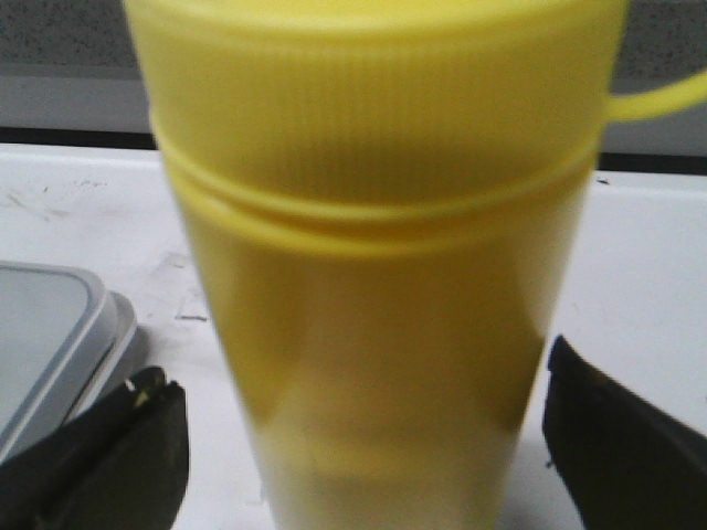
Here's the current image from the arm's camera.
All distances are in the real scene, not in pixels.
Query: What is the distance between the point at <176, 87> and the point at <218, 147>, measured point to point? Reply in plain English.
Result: The point at <176, 87> and the point at <218, 147> are 0.012 meters apart.
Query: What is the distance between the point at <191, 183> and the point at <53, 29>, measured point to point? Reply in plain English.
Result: The point at <191, 183> and the point at <53, 29> are 0.271 meters apart.
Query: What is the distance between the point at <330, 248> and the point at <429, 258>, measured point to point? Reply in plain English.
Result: The point at <330, 248> and the point at <429, 258> are 0.016 meters apart.
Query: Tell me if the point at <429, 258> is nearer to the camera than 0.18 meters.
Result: yes
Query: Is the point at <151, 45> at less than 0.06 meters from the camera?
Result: no
